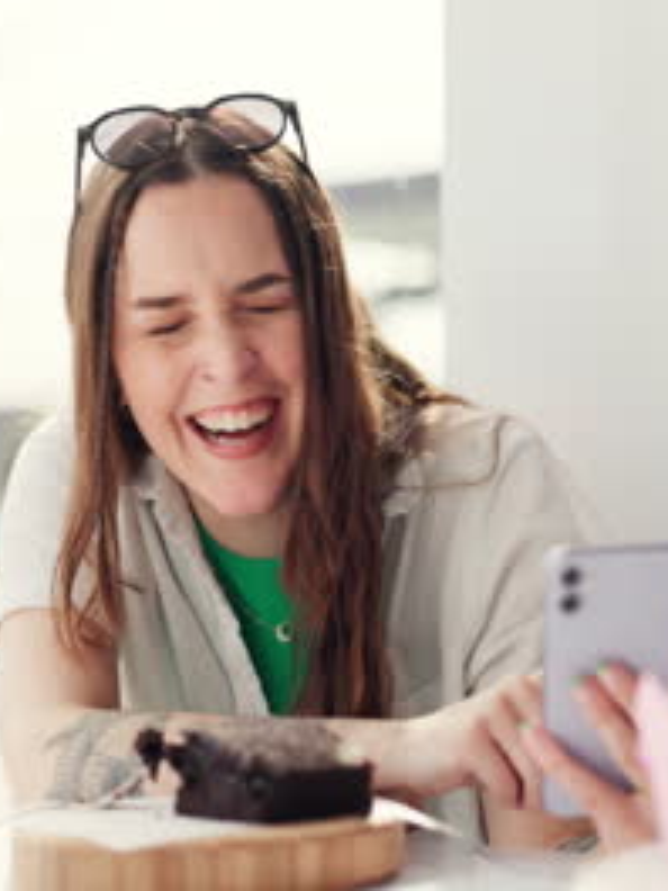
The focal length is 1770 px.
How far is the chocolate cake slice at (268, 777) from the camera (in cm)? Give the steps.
Edges: (154, 776), (366, 761)
Real size ≈ 15.5 cm
Apparent size = √((366 − 154)² + (776 − 761)²) = 213 px
Distance = focal length × real size / apparent size = 1770 × 15.5 / 213 = 128.8 cm
